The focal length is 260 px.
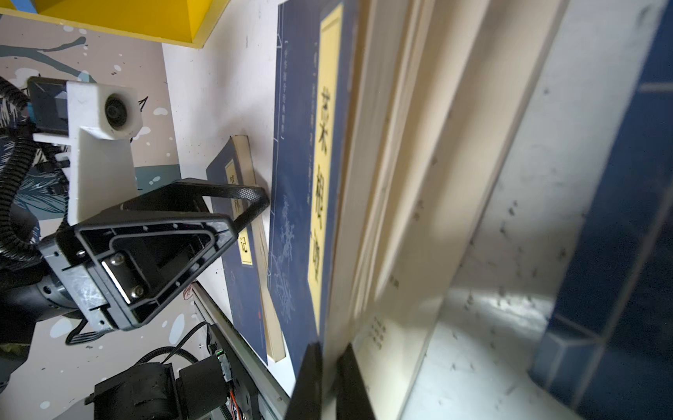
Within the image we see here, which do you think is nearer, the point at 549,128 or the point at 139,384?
the point at 549,128

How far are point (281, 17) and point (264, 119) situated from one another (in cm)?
6.4

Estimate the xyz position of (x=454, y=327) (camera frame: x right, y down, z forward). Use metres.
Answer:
(0.043, 0.040, 0.099)

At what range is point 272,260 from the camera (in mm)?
206

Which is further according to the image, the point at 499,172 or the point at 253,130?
the point at 253,130

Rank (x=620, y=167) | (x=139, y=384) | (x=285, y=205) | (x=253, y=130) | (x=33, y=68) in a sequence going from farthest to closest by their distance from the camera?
1. (x=33, y=68)
2. (x=139, y=384)
3. (x=253, y=130)
4. (x=285, y=205)
5. (x=620, y=167)

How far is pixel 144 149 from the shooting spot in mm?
571

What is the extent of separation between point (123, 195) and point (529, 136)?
0.230m

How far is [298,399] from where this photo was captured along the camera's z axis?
0.225 ft

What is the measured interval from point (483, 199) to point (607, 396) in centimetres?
5.0

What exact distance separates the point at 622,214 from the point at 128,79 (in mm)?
752

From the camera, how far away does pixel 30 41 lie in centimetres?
46.1

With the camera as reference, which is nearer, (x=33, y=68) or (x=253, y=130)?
(x=253, y=130)

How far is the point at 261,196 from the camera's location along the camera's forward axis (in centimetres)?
20.7

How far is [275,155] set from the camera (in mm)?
179

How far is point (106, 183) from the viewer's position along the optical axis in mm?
169

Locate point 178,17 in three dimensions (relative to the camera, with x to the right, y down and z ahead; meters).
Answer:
(-0.172, -0.196, 0.278)

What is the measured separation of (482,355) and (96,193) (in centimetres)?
22.1

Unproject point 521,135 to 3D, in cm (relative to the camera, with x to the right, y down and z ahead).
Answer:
(5.0, -1.9, 7.3)

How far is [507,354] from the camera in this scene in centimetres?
8.6

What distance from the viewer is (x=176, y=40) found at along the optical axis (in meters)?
0.279

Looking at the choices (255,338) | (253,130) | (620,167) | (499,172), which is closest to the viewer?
(620,167)

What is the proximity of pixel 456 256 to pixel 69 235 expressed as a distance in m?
0.201
